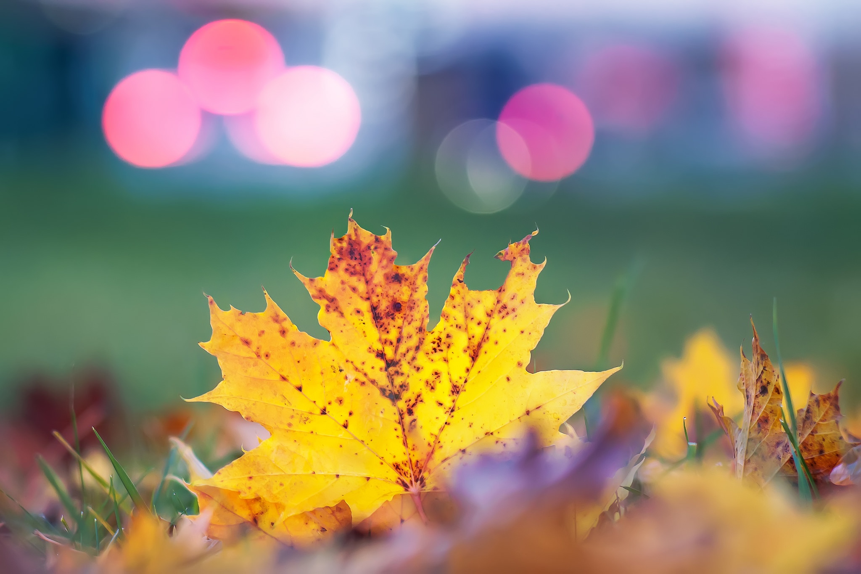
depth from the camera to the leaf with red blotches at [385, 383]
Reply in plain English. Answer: The leaf with red blotches at [385, 383] sits about 31.5 centimeters away.
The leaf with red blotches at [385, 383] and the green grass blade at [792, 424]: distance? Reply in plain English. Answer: Somewhere around 12.5 centimeters.
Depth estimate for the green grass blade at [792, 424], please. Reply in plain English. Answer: Estimated at 31.7 centimeters.
